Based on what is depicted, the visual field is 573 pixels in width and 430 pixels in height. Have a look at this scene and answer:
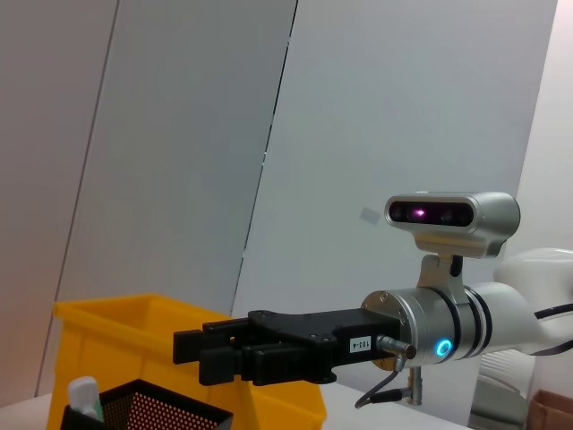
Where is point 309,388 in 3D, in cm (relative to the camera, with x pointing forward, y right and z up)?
(51.5, 2.7, -16.1)

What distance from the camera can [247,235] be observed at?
92.3 centimetres

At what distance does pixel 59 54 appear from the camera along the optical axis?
1.645 feet

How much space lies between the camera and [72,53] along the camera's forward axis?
514 millimetres

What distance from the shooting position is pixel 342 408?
0.73 m

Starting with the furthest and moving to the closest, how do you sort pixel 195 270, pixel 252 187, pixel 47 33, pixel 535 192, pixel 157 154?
pixel 535 192 → pixel 252 187 → pixel 195 270 → pixel 157 154 → pixel 47 33

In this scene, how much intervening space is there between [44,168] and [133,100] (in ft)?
0.45

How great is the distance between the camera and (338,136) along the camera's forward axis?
0.88 metres

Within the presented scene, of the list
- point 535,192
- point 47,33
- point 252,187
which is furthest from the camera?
point 535,192

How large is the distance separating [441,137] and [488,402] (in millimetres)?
1921

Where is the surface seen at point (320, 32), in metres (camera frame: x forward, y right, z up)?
(0.896, 0.065, 0.303)

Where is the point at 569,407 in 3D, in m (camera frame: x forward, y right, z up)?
(2.498, 1.316, -0.862)

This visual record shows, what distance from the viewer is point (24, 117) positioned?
18.91 inches

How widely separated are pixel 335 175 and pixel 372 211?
8.5cm

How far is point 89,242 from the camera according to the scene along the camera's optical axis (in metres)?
0.58

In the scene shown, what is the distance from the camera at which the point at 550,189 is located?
8.416 feet

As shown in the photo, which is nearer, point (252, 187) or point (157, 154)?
point (157, 154)

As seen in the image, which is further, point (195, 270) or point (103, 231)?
point (195, 270)

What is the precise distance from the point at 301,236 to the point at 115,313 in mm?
422

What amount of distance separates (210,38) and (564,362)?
2.50 meters

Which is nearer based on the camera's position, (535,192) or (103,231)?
(103,231)

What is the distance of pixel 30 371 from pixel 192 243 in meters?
0.28

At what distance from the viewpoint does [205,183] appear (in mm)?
769
